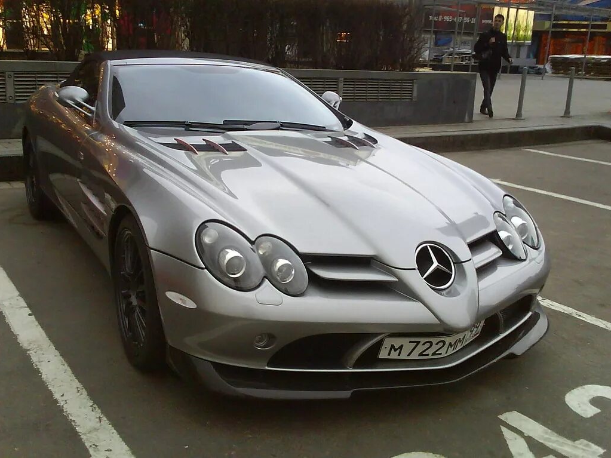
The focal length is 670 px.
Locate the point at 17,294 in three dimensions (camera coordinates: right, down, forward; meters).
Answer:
(-1.65, 0.38, 3.85)

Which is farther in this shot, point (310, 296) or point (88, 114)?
point (88, 114)

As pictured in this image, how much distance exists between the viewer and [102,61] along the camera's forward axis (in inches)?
171

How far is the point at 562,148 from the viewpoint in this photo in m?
10.7

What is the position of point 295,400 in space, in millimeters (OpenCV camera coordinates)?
(-38, 678, 2652)

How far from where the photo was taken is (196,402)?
108 inches

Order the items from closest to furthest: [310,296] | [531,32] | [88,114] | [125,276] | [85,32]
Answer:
[310,296]
[125,276]
[88,114]
[85,32]
[531,32]

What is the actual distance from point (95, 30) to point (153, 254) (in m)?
6.93

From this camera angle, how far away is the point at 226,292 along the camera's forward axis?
2.37 m

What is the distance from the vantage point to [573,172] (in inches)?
336

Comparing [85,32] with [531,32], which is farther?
[531,32]

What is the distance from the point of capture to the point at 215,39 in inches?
370

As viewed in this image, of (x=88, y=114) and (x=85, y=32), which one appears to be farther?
(x=85, y=32)

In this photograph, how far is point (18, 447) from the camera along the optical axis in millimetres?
2424

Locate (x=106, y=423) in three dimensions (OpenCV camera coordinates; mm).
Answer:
(-769, 750, 2599)

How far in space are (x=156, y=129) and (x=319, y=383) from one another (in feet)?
5.74

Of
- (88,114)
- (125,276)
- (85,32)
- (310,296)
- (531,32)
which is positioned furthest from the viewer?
(531,32)

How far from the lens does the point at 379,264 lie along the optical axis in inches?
100

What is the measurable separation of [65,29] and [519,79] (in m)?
19.9

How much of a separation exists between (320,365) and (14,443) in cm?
115

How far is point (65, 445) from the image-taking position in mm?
2446

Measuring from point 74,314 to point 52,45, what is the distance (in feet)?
19.3

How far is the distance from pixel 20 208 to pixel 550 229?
450 centimetres
